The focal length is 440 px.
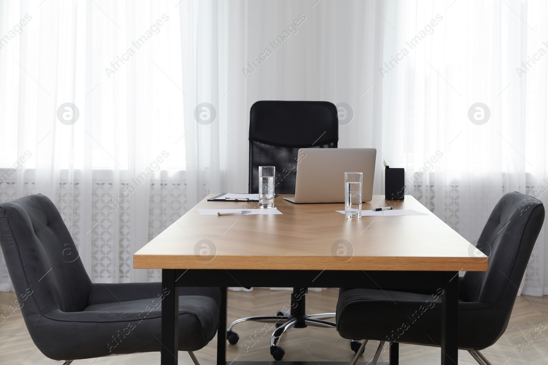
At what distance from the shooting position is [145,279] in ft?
10.5

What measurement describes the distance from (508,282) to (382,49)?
2256 mm

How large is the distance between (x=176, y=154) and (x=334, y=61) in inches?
52.2

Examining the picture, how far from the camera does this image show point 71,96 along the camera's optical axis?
10.4 feet

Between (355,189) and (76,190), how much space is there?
96.8 inches

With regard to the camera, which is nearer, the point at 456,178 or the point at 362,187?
the point at 362,187

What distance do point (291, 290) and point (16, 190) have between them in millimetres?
2127

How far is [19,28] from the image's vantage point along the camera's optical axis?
3.19 meters

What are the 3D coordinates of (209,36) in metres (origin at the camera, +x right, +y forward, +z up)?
(-0.46, 3.15, 1.04)

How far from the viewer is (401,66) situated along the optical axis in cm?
315

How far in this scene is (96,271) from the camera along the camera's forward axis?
10.6ft

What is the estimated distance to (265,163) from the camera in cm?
244

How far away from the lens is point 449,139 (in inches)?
124

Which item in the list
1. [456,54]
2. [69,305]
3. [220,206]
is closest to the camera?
[69,305]

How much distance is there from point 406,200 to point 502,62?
1.78m

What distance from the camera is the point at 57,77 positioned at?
3156mm

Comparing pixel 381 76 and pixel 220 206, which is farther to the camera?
pixel 381 76

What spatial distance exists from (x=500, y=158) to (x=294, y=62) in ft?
5.28

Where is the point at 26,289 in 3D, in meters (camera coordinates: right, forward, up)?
(-0.65, 1.16, -0.28)

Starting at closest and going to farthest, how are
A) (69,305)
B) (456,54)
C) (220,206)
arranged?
(69,305)
(220,206)
(456,54)

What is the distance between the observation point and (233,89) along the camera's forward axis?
319cm

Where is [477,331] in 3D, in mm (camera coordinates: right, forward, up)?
(576, 1249, -421)

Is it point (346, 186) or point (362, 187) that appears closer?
point (346, 186)
